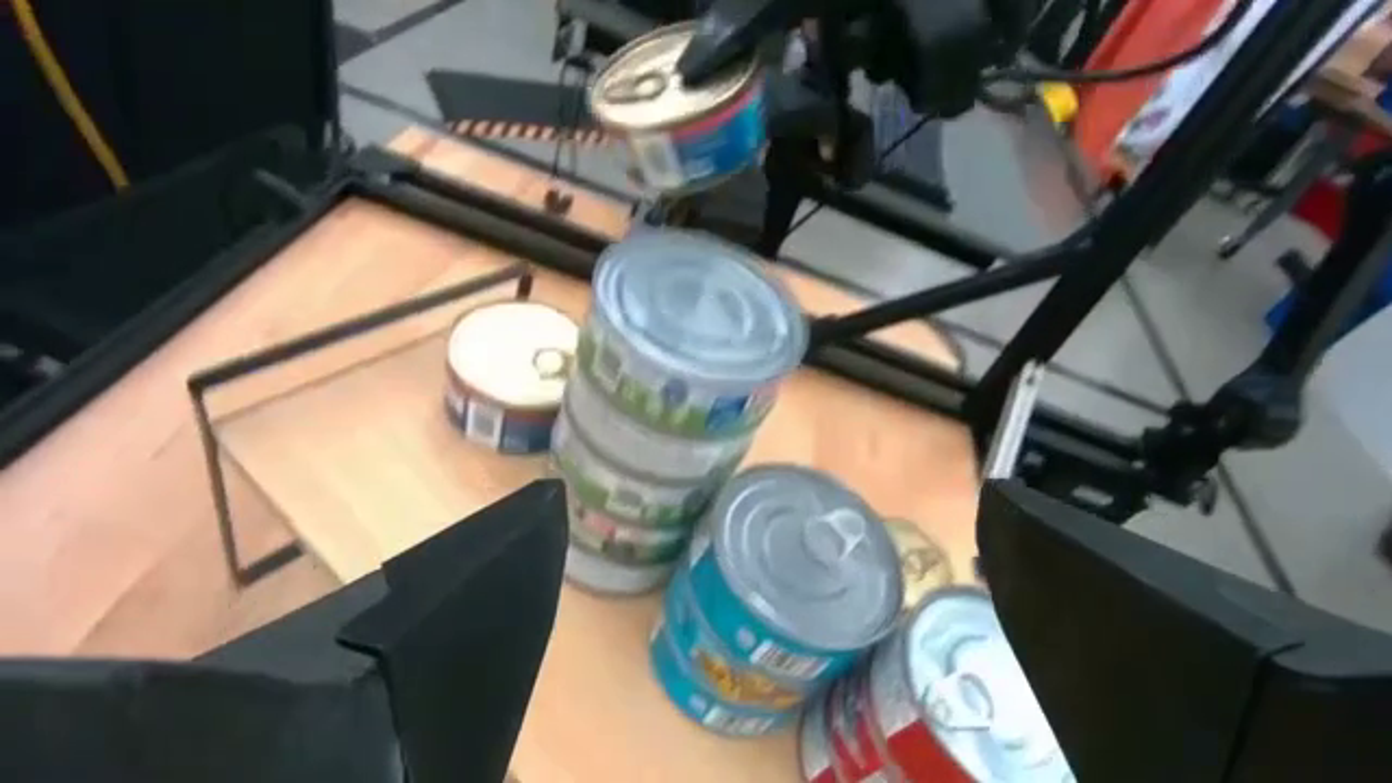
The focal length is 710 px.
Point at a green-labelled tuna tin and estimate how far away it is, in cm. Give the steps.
Location: (692, 336)
Opposite edges: (594, 299), (787, 373)
Size in the image = √((787 − 594)² + (373 − 299)²) = 207 px
Actual size ≈ 7.7 cm
Depth = focal length × actual size / size in the image = 710 × 7.7 / 207 = 26.4 cm
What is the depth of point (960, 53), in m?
0.315
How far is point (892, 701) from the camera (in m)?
0.266
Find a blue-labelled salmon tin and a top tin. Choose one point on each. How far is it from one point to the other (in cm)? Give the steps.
Blue-labelled salmon tin: at (742, 721), depth ≈ 31.0 cm
Top tin: at (799, 536), depth ≈ 29.8 cm
Offset in the image plane ≈ 8.7 cm
Depth offset = 31.0 − 29.8 = 1.2 cm
Total distance = √(offset in the image plane² + depth offset²) = √(8.7² + 1.2²) = 8.8 cm
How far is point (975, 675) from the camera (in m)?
0.274
